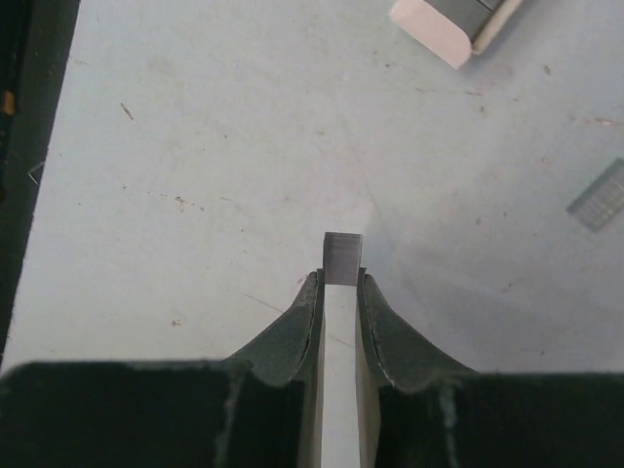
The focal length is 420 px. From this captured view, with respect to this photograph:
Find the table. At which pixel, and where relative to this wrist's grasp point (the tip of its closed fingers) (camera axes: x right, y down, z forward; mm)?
(174, 145), offset (-64, -51, 19)

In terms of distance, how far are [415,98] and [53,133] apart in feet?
0.463

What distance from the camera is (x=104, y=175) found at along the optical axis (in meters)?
0.176

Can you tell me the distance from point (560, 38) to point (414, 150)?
2.43 inches

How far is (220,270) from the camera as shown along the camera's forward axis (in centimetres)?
18.5

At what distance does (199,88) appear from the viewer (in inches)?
6.26

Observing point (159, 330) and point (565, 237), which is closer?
point (565, 237)

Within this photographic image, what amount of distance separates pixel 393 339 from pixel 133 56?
0.140m

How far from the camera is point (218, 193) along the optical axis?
0.173 metres

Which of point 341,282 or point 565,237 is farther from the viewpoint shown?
point 565,237

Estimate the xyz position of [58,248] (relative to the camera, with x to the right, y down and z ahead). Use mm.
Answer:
(-109, 6, 190)

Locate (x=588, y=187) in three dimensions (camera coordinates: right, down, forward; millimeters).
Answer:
(107, -18, 153)

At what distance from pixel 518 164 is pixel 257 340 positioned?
0.121m

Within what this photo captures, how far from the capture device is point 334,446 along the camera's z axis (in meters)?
0.213

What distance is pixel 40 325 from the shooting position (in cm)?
20.6

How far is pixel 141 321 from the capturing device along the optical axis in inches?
7.83

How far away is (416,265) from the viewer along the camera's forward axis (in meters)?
0.173

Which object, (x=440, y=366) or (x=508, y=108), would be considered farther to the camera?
(x=508, y=108)
